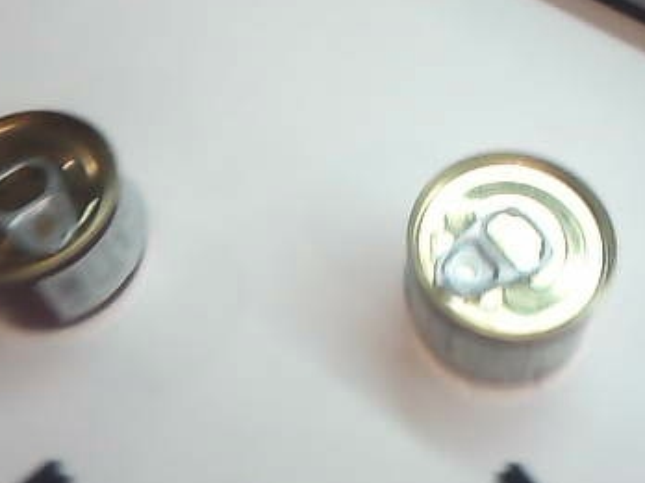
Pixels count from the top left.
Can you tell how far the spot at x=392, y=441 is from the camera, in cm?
roughly 23.3 centimeters
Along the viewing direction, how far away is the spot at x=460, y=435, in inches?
roughly 9.2 inches
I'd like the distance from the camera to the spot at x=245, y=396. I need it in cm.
roughly 24.3 centimeters
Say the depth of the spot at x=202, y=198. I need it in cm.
roughly 27.7 centimeters
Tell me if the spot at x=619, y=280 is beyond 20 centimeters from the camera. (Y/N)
Y
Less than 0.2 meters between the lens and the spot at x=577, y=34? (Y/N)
N
